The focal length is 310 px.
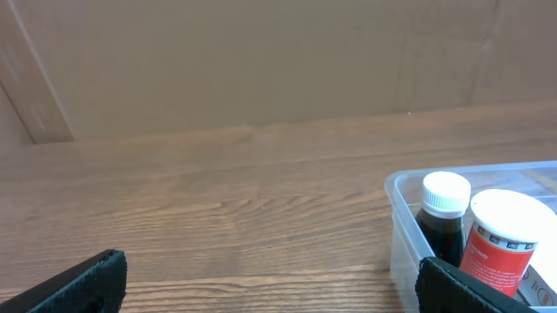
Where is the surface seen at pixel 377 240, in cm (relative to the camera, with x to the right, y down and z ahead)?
(10.5, 8.9, 32.7)

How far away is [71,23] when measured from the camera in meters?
0.517

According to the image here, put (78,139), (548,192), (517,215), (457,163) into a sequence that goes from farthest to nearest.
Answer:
(78,139) > (457,163) > (548,192) > (517,215)

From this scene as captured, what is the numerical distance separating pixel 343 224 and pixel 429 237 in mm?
136

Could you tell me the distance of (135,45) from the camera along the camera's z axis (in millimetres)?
537

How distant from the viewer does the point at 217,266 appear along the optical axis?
309 millimetres

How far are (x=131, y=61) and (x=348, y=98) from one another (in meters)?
0.414

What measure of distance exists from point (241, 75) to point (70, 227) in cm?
36.5

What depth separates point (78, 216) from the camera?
0.400 m

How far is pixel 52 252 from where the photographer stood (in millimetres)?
345

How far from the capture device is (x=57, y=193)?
0.456 m

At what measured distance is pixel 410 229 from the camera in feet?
0.668

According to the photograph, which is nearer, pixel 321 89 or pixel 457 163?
pixel 457 163

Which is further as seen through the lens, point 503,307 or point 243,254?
point 243,254

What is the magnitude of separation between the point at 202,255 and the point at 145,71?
0.391m

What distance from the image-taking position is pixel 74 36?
52.7 cm

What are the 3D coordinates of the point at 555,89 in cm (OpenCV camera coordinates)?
(53.7, -12.9, 60.1)

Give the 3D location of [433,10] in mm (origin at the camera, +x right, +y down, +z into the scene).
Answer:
(262, -246, 521)

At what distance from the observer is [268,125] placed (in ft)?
2.005

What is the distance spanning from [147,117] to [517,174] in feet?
1.927

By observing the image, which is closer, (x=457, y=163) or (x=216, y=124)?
(x=457, y=163)

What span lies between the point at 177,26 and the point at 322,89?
282 millimetres

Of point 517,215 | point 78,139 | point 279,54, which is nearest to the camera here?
point 517,215
